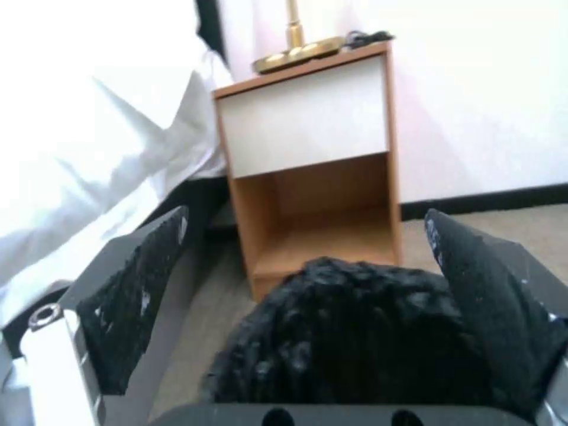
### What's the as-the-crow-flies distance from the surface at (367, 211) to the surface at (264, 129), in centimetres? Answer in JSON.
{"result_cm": 41.7}

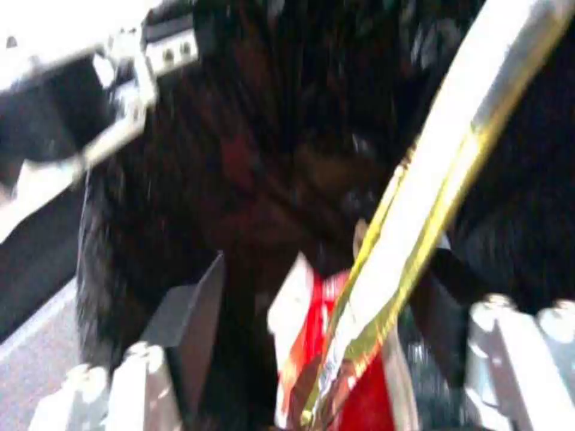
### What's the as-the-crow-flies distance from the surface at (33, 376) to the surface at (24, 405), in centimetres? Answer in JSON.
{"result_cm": 4.4}

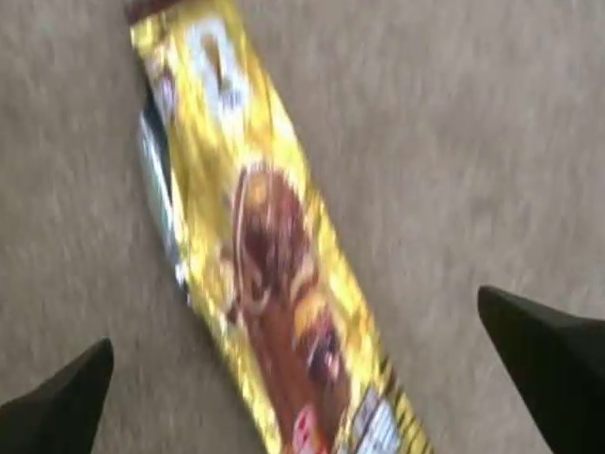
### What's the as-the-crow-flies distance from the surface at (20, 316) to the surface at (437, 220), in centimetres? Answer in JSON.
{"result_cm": 19.4}

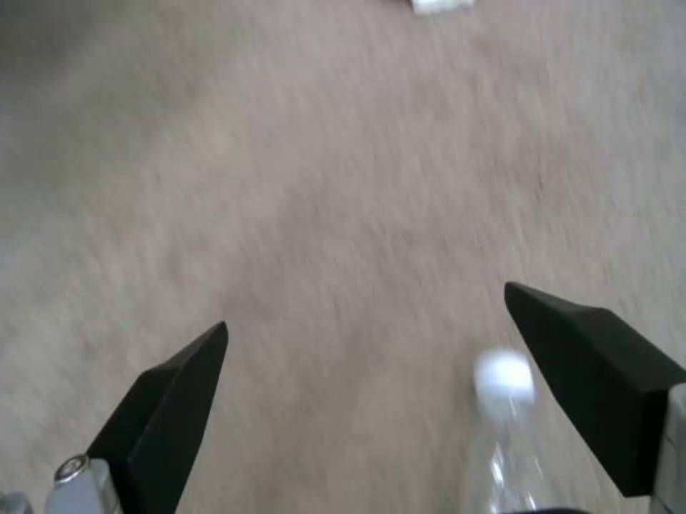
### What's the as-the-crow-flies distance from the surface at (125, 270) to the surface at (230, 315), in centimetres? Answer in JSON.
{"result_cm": 8.1}

